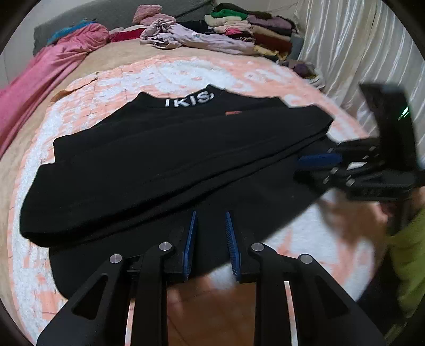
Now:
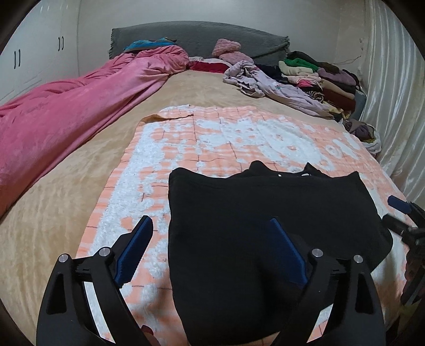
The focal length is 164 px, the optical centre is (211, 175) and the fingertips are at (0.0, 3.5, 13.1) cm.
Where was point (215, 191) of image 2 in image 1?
[86, 135]
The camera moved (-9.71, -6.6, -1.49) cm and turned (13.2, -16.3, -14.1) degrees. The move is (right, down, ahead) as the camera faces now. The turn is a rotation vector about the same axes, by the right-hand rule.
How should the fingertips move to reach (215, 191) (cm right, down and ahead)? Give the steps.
Match in image 1: (86, 135)
Lens distortion: too large to triangulate
Depth ≈ 22.4 cm
Right of the camera = (x − centre x) × depth / focal length = (215 − 211) × 22.4 / 164 = 0.5 cm
Down from the camera = (y − centre y) × depth / focal length = (191 − 175) × 22.4 / 164 = 2.2 cm
Offset = (right, down, depth) − fingertips = (0.5, 2.2, 22.4) − (0.0, 3.5, 13.1) = (0.5, -1.3, 9.3) cm
Between the fingers? no
